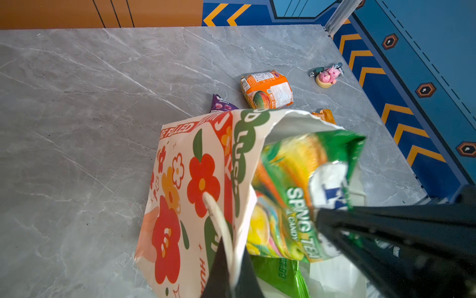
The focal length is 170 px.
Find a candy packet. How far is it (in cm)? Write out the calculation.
Pixel: (266, 90)
Endpoints: (243, 94), (290, 87)
Span in pixels = √((290 − 243)² + (94 − 87)²) = 48 px
True span ≈ 13.9 cm
Distance = focal length × true span / span in pixels = 170 × 13.9 / 48 = 49.2 cm
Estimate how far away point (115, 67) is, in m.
0.414
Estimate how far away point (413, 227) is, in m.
0.091
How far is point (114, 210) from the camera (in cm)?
31.6
